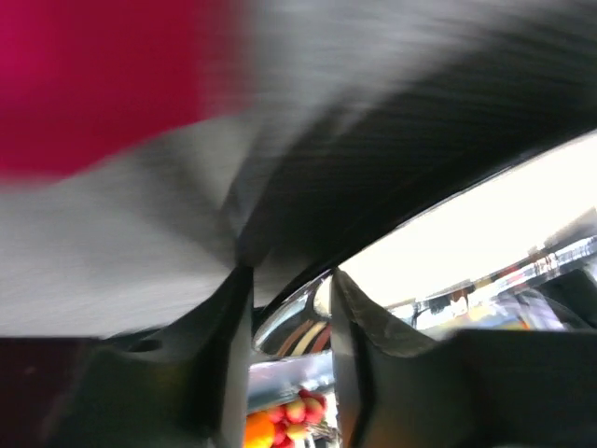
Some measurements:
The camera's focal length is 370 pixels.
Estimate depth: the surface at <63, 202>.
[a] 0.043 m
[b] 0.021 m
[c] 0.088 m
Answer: c
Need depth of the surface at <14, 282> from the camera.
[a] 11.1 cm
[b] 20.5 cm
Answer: a
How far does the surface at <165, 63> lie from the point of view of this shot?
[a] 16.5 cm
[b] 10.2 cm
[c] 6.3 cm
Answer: c
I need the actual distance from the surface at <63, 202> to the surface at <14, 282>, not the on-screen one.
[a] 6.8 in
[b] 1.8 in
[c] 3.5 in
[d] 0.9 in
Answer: b
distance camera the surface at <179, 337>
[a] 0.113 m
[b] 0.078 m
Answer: b
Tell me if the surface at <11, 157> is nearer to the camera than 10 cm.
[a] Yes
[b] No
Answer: a
